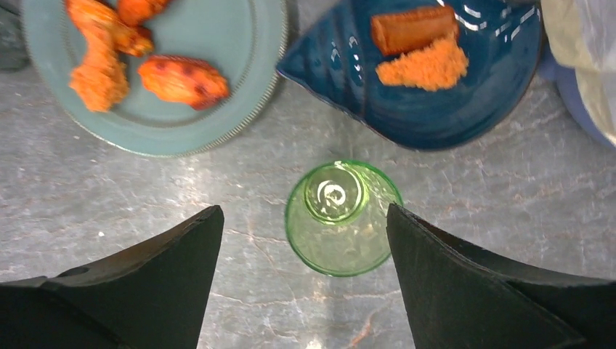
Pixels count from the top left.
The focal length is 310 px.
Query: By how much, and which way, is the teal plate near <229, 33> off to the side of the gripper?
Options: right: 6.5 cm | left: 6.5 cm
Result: left: 6.5 cm
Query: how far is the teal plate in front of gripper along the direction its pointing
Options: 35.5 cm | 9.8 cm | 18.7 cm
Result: 18.7 cm
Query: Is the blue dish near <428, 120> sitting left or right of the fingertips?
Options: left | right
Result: right
